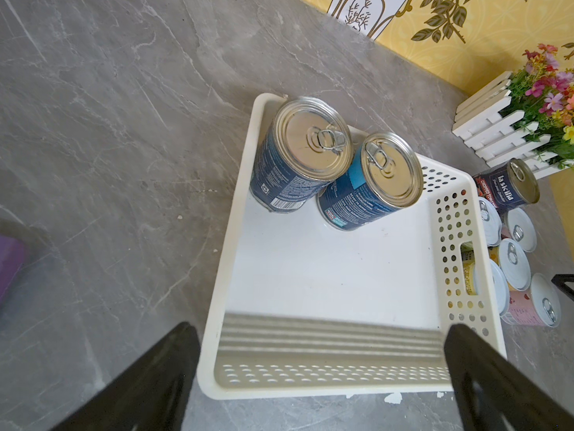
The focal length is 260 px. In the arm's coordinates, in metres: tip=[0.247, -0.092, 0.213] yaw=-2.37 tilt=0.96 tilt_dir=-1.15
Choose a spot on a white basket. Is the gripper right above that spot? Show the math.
White basket: at (334, 309)
Spot straight below the gripper: (228, 320)
Gap right in the image: about 0.125 m
Gap up in the image: about 0.010 m
Image right, in the arm's axes = (cos(yaw), sin(yaw)) = (cos(-2.37), sin(-2.37)) = (-0.717, -0.697)
Image up, in the arm's axes = (-sin(yaw), cos(yaw)) = (0.697, -0.717)
Move = gap right * image right + gap up * image up = 0.125 * (-0.717, -0.697) + 0.010 * (0.697, -0.717) = (-0.083, -0.094) m
Goal = tip + move = (0.247, -0.092) + (-0.083, -0.094) = (0.164, -0.186) m
Length of the move = sqrt((-0.083)^2 + (-0.094)^2) = 0.125 m
Lined up (within 0.02 m)? 0.125 >= 0.02, so no
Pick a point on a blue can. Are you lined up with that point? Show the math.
Blue can: at (379, 188)
Spot straight below the gripper: (228, 320)
Gap right in the image: about 0.119 m
Gap up in the image: about 0.118 m
Image right, in the arm's axes = (cos(yaw), sin(yaw)) = (cos(-2.37), sin(-2.37)) = (-0.717, -0.697)
Image up, in the arm's axes = (-sin(yaw), cos(yaw)) = (0.697, -0.717)
Move = gap right * image right + gap up * image up = 0.119 * (-0.717, -0.697) + 0.118 * (0.697, -0.717) = (-0.003, -0.168) m
Goal = tip + move = (0.247, -0.092) + (-0.003, -0.168) = (0.244, -0.260) m
Length of the move = sqrt((-0.003)^2 + (-0.168)^2) = 0.168 m
Lined up (within 0.02 m)? 0.168 >= 0.02, so no
